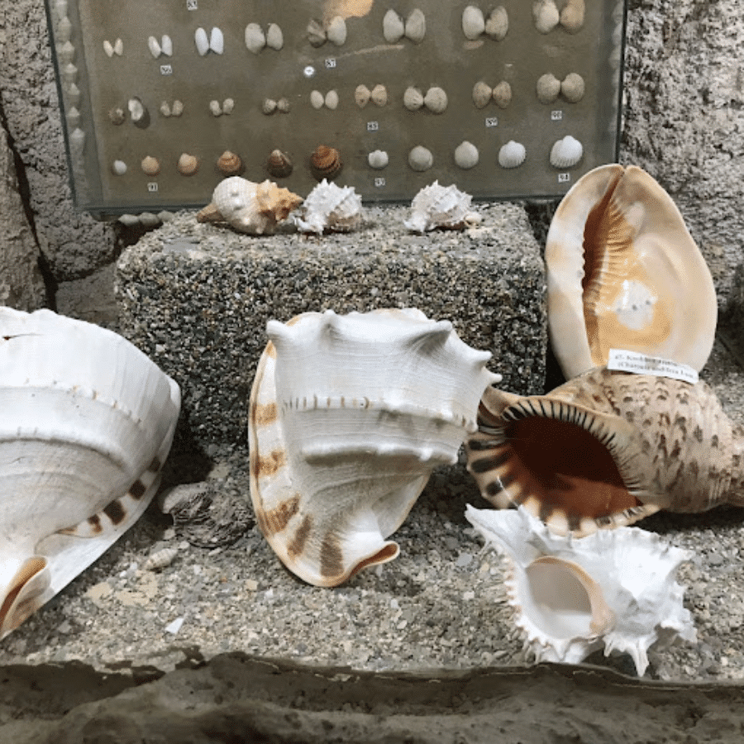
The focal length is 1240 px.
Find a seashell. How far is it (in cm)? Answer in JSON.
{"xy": [377, 420], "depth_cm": 89.0}
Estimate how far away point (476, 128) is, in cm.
113.8
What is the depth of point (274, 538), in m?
0.957
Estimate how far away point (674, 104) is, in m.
1.186
